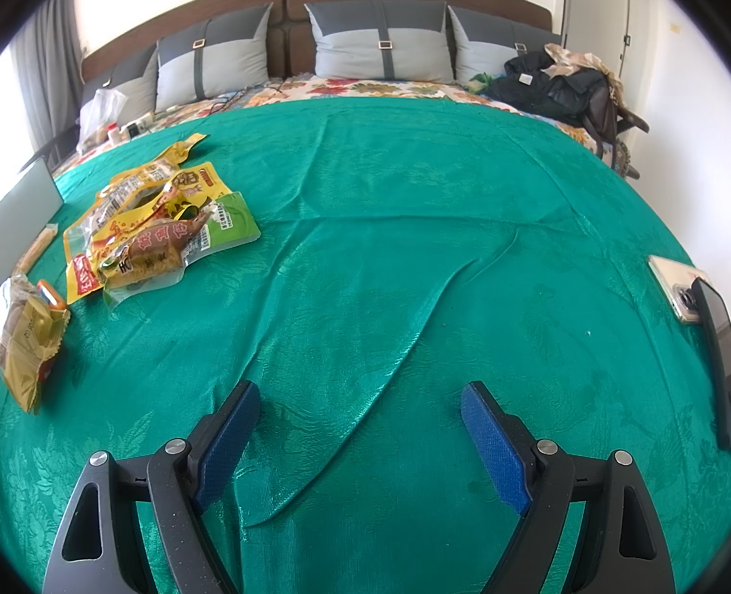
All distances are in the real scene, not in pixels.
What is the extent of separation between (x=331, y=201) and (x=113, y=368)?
18.0 centimetres

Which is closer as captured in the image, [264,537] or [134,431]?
[264,537]

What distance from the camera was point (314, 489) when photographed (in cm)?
9.2

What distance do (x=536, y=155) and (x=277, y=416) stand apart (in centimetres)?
38.3

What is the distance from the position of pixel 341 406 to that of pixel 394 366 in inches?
1.13

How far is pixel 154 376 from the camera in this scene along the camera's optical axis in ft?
0.384

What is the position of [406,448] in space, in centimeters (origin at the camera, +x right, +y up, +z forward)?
(1.6, -5.8, 10.3)

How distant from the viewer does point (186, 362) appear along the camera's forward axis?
0.405 ft

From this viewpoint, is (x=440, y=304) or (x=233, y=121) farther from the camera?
(x=233, y=121)

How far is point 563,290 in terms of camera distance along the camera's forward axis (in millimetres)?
155

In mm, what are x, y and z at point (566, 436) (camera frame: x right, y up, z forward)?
(91, -62, 101)

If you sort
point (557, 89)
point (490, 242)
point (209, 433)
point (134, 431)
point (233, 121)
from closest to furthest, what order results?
point (209, 433) < point (134, 431) < point (490, 242) < point (233, 121) < point (557, 89)

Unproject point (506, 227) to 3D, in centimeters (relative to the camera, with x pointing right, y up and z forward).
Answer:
(10.0, 4.9, 19.0)

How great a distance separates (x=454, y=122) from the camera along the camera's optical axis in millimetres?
343

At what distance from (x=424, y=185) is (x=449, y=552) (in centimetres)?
23.5

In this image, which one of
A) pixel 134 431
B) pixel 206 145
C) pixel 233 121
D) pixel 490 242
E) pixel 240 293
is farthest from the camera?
pixel 233 121

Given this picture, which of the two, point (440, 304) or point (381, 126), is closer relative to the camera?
point (440, 304)

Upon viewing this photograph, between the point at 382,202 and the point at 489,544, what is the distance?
0.208 m

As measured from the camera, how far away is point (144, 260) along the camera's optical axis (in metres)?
0.148

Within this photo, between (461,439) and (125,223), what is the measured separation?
26.9 centimetres

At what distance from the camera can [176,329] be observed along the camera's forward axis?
0.444ft

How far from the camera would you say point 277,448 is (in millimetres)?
101

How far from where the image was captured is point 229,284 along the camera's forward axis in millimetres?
155
